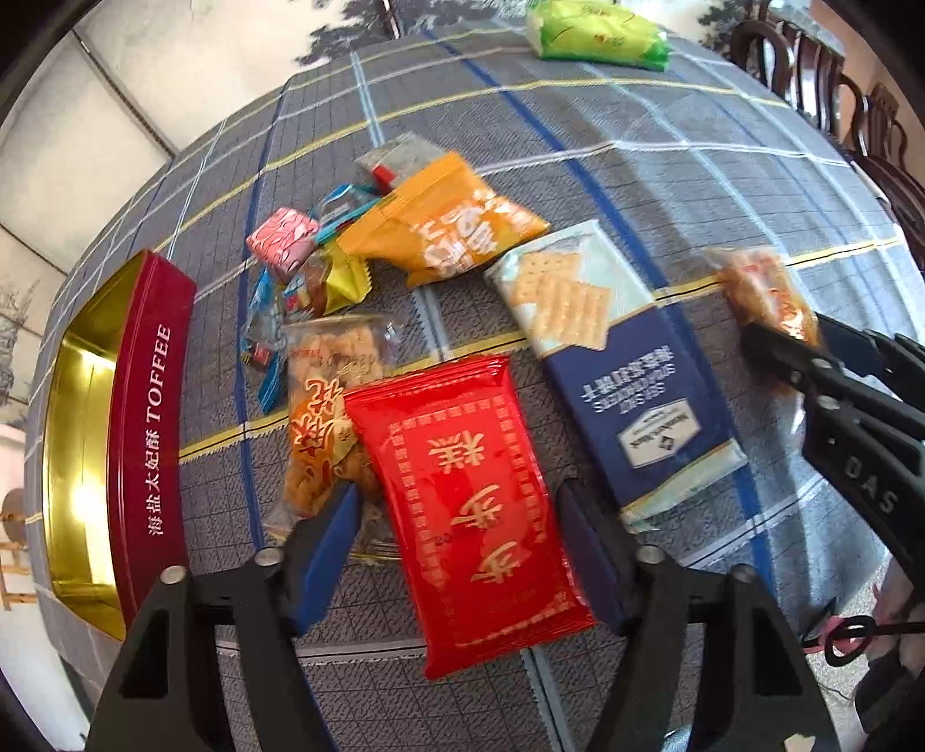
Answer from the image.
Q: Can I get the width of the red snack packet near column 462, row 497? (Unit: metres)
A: 0.048 metres
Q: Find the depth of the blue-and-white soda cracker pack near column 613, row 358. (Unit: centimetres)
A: 11.7 centimetres
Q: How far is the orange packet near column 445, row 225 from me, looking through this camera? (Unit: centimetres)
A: 12.1 centimetres
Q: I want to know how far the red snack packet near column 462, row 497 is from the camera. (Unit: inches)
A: 4.1 inches
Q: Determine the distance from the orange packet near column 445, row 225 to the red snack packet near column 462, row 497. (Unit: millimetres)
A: 95 millimetres
